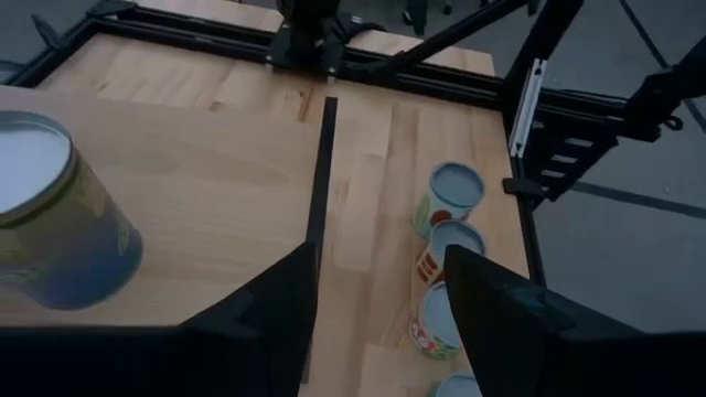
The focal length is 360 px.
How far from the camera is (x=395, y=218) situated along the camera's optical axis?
472mm

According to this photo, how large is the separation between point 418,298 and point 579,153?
1.596 feet

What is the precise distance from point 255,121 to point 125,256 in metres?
0.162

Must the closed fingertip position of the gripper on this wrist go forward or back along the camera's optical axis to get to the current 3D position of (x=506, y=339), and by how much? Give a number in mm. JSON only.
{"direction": "back", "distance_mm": 37}

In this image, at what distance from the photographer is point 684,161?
6.717ft

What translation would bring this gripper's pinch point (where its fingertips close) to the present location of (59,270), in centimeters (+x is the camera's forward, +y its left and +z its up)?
(7.5, 16.5, -1.7)

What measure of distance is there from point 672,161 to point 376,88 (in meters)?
2.273

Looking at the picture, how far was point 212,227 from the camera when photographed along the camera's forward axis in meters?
0.261

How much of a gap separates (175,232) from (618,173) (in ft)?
7.461

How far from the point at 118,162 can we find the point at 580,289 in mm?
1646

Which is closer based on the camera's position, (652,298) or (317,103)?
(317,103)

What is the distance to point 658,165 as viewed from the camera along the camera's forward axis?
1991 mm

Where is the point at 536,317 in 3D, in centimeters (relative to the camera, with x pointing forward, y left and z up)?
(6.3, -3.2, -2.1)

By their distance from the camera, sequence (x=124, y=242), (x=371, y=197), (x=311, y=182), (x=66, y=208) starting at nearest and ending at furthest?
(x=66, y=208)
(x=124, y=242)
(x=311, y=182)
(x=371, y=197)

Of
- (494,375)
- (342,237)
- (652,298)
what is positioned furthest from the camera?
(652,298)

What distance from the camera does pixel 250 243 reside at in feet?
0.846

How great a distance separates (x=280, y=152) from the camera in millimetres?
312

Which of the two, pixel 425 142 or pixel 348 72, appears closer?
pixel 425 142

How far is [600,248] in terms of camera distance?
1.583 m

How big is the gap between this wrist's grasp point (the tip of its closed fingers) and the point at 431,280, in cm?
31.9

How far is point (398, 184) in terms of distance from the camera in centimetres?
50.7

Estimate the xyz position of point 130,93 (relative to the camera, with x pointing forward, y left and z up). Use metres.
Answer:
(0.541, 0.344, 0.167)

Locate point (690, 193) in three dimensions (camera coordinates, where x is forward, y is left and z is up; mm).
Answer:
(1887, -1786, 47)

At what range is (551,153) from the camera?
0.685 meters

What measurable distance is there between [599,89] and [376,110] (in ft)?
7.970

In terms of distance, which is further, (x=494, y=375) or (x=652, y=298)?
(x=652, y=298)

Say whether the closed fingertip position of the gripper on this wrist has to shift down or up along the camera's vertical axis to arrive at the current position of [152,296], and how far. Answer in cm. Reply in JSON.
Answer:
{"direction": "down", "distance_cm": 4.1}
